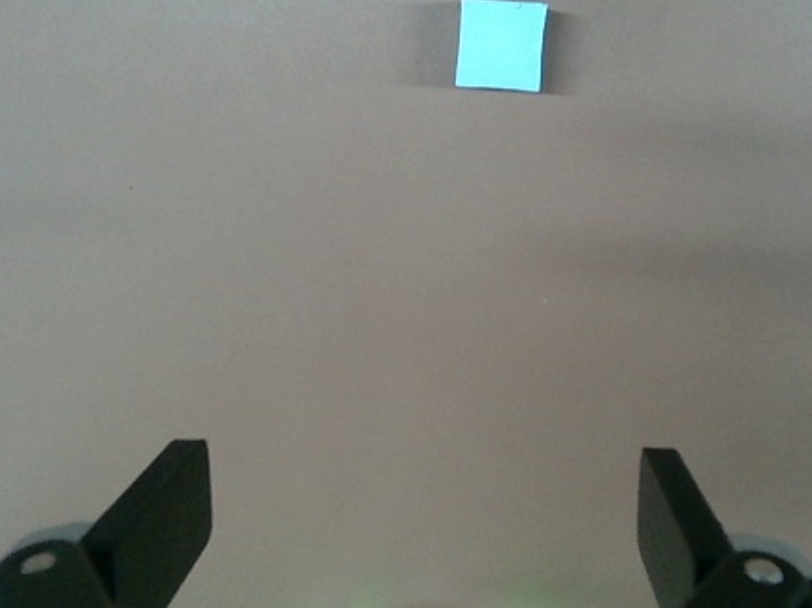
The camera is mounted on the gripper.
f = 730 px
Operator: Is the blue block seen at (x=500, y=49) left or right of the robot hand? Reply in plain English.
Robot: To line up with the blue block seen at (x=500, y=49), the gripper must shift right.
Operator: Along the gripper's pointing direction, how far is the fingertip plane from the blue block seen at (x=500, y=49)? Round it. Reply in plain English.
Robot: Projected onto the approach axis, the distance from the fingertips to the blue block seen at (x=500, y=49) comes to 34 cm.
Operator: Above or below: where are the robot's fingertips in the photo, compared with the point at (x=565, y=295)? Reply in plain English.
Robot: The robot's fingertips appear below the point at (x=565, y=295) in the photo.
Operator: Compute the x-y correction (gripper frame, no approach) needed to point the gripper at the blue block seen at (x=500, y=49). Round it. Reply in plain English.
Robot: To line the gripper up with the blue block seen at (x=500, y=49) in its own frame, it should move 3 cm right and 14 cm up.
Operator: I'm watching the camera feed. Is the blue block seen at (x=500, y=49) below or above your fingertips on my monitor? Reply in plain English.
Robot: The blue block seen at (x=500, y=49) appears above the fingertips in the camera image.
